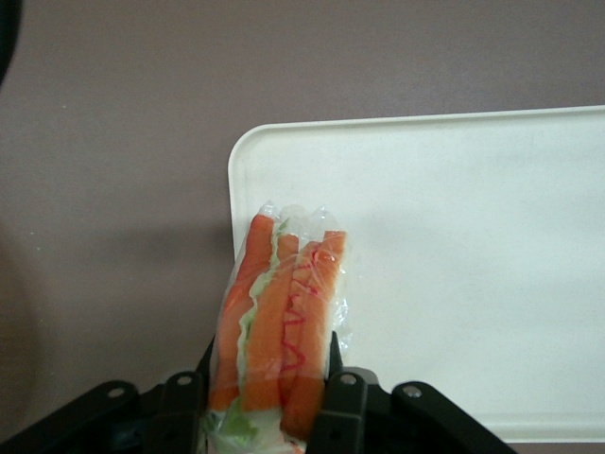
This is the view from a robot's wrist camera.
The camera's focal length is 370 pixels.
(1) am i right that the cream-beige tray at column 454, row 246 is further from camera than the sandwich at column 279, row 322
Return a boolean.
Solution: true
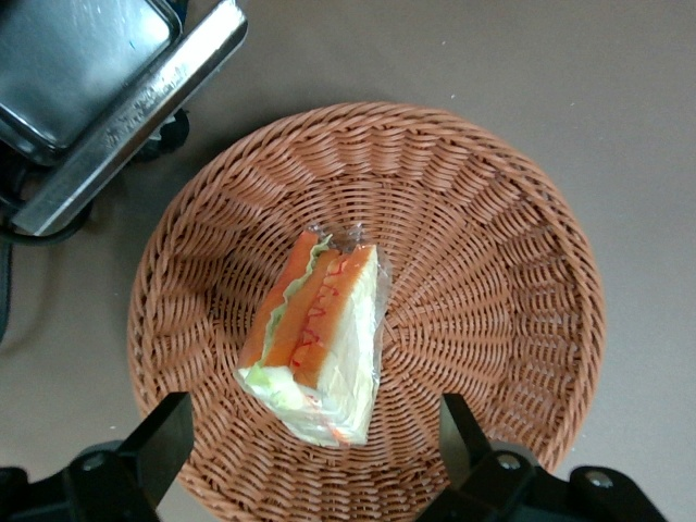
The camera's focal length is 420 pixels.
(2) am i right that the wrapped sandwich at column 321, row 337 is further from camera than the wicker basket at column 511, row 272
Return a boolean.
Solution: false
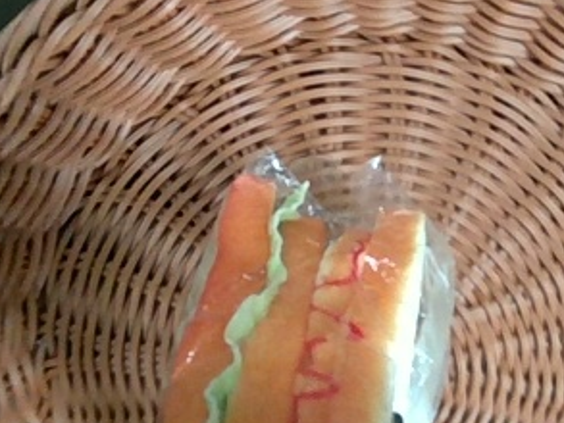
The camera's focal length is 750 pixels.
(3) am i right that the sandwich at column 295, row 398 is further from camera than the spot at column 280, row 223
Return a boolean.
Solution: false
